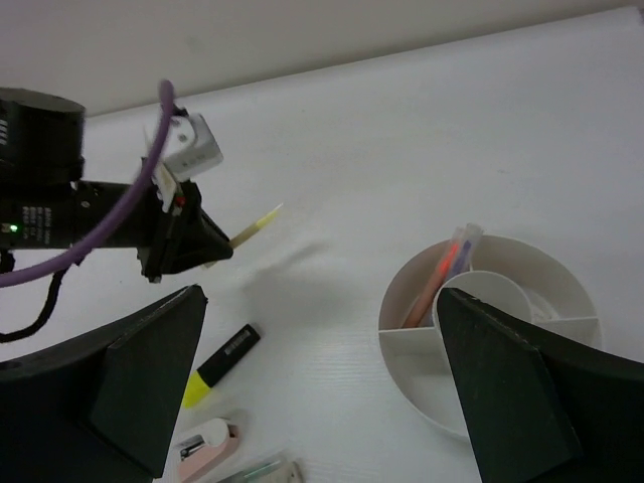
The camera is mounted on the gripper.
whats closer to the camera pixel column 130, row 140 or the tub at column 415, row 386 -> The tub at column 415, row 386.
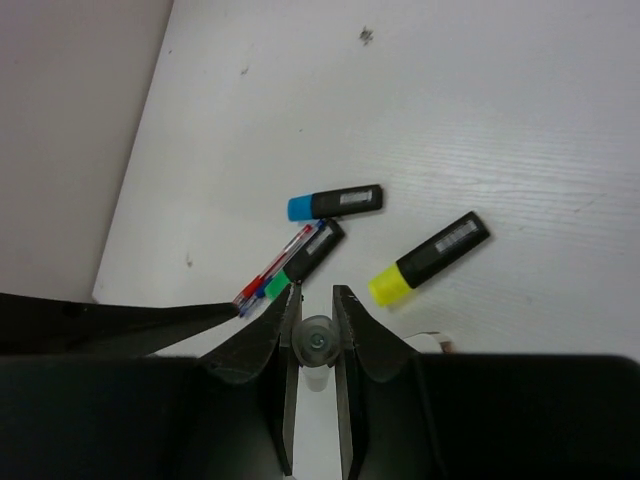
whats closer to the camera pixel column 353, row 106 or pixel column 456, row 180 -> Pixel column 456, row 180.
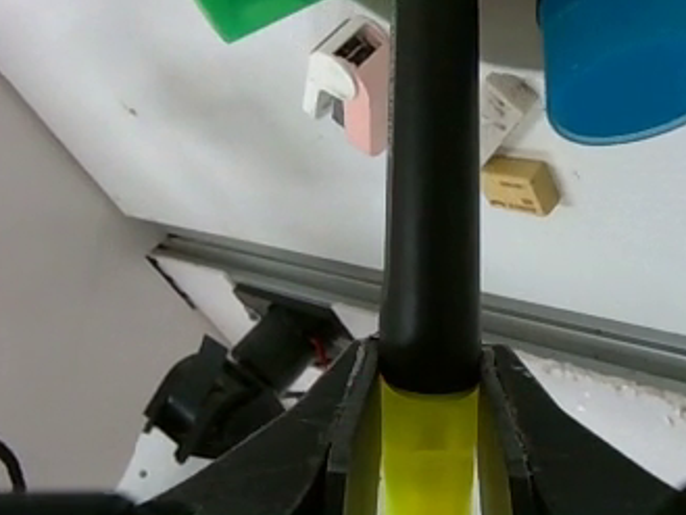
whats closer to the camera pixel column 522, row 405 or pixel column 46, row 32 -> Pixel column 522, row 405.
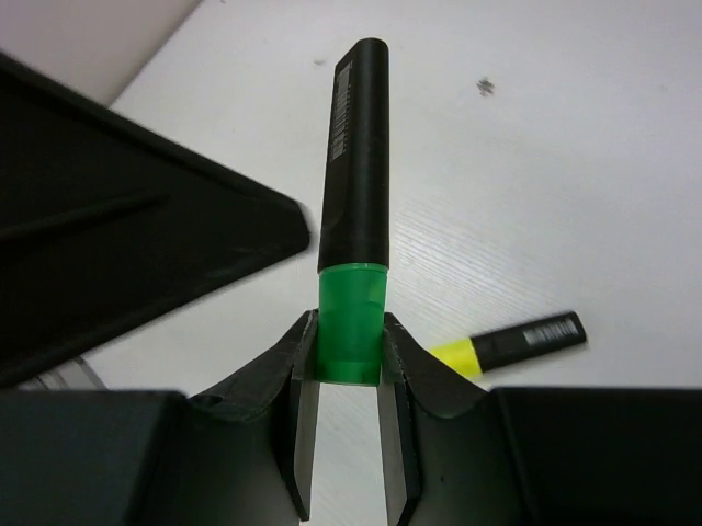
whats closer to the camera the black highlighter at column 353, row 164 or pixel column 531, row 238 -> The black highlighter at column 353, row 164.
